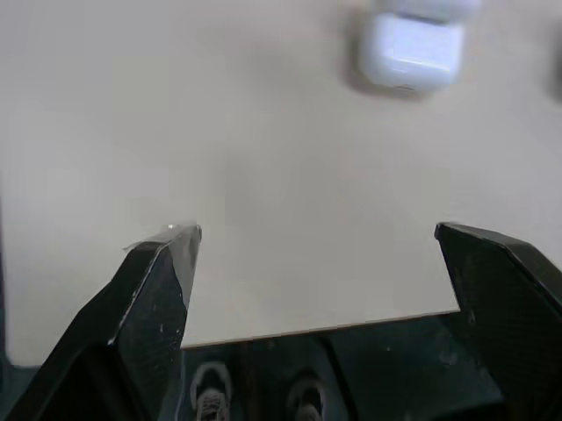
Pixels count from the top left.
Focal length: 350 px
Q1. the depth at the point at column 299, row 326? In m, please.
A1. 0.172

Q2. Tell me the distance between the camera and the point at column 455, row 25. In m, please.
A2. 0.166

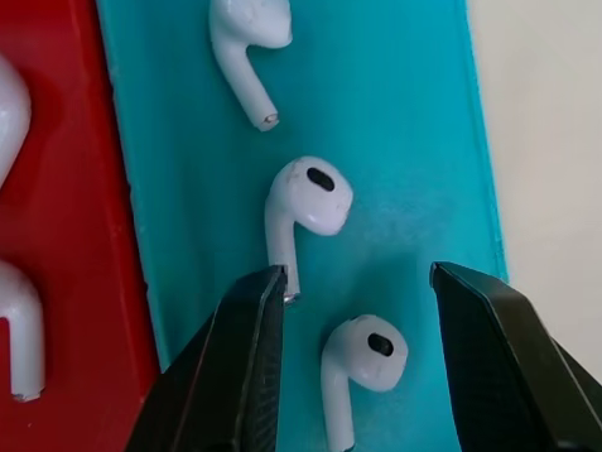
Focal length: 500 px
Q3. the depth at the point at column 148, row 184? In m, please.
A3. 0.105

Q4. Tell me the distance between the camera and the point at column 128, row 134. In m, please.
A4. 0.103

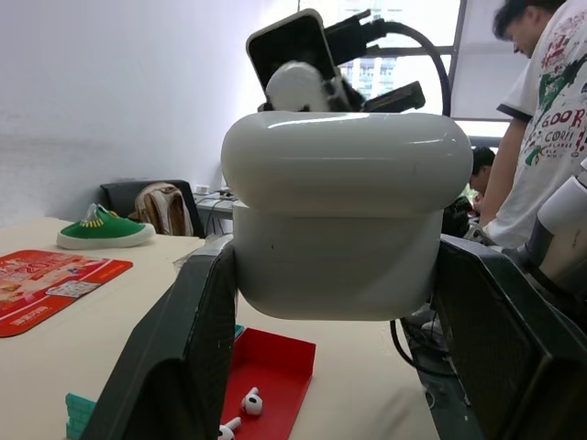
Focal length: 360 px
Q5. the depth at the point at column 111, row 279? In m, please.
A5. 0.557

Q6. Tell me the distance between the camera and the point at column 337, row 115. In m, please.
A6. 0.074

